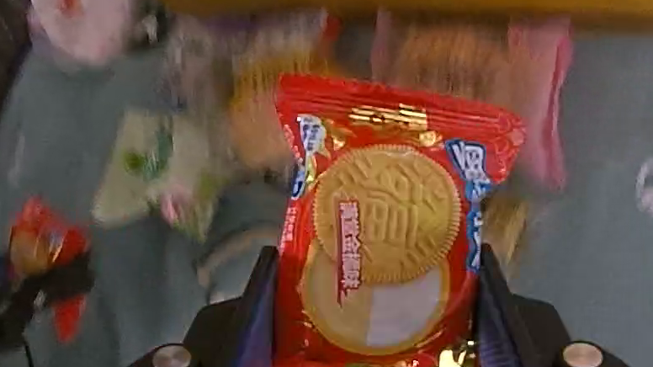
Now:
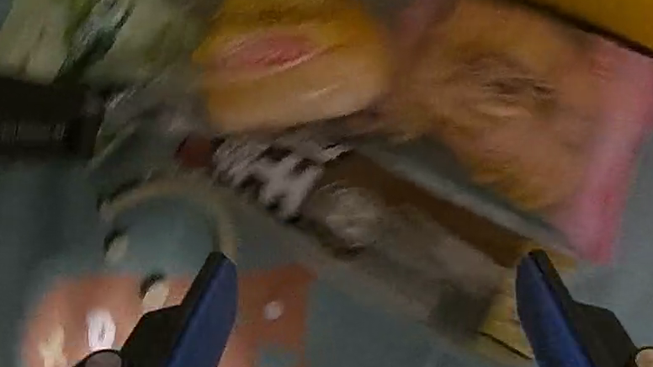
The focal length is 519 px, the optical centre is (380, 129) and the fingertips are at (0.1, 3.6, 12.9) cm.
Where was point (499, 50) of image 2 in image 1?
[440, 62]
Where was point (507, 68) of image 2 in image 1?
[449, 73]
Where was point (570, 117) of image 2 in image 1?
[504, 93]
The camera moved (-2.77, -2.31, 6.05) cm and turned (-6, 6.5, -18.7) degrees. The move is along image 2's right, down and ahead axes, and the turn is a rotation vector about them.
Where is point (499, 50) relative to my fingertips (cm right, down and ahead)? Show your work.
In image 1: (440, 62)
Lens distortion: small
With the camera's turn undone = (440, 62) rotated by (6, -6.5, 18.7) degrees = (410, 21)
Parallax in x = 410 - 499 = -89 px
Pixels from centre = 410 - 380 = 30 px
Depth = (focal length · move right - pixels from centre · move ahead) / parallax = (519 · (-2.77) - 30 · 6.05) / (-89) = (-1437.63 - 181.5) / (-89) = -1619.13 / (-89) = 18.2 cm
Right of the camera = (x - centre x) · depth / focal length = (499 - 380) · 18.2 / 519 = 4.2 cm
Down from the camera = (y - centre y) · depth / focal length = (50 - 129) · 18.2 / 519 = -2.8 cm
Offset = (right, down, depth) - fingertips = (4.2, -2.8, 18.2) - (0.1, 3.6, 12.9) = (4.1, -6.4, 5.3) cm
Is that point where the fingertips would close? no
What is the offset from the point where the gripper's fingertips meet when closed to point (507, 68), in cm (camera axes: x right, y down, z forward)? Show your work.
In image 1: (449, 73)
Lens distortion: small
With the camera's turn undone = (449, 73) rotated by (6, -6.5, 18.7) degrees = (414, 35)
Parallax in x = 414 - 507 = -93 px
Pixels from centre = 414 - 380 = 34 px
Depth = (focal length · move right - pixels from centre · move ahead) / parallax = (519 · (-2.77) - 34 · 6.05) / (-93) = (-1437.63 - 205.7) / (-93) = -1643.33 / (-93) = 17.7 cm
Right of the camera = (x - centre x) · depth / focal length = (507 - 380) · 17.7 / 519 = 4.3 cm
Down from the camera = (y - centre y) · depth / focal length = (68 - 129) · 17.7 / 519 = -2.1 cm
Offset = (right, down, depth) - fingertips = (4.3, -2.1, 17.7) - (0.1, 3.6, 12.9) = (4.2, -5.7, 4.8) cm
Is that point where the fingertips would close? no
